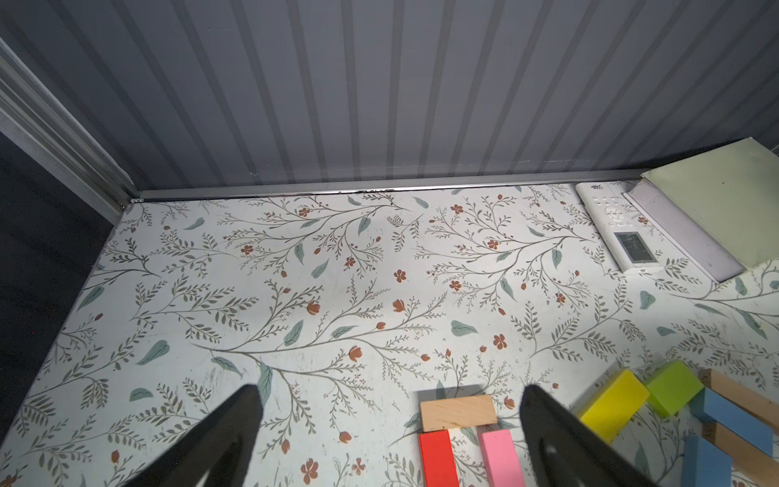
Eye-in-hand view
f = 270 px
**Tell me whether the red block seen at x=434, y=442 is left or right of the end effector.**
right

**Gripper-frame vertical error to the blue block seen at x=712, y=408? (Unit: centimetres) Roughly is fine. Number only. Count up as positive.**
-19

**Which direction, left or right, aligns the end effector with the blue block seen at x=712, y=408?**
right

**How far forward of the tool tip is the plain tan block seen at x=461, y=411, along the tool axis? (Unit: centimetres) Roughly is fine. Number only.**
11

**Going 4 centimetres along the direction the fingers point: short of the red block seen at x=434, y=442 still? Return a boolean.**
True

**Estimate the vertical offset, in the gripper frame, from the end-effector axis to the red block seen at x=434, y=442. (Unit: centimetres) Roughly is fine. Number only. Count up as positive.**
-19

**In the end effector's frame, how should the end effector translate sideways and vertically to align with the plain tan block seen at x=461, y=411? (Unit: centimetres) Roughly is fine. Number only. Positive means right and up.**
[7, -18]

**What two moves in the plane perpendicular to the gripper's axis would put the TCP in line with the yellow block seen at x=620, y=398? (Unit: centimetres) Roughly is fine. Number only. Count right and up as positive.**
[25, -18]

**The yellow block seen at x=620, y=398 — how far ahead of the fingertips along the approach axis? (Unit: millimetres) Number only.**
125

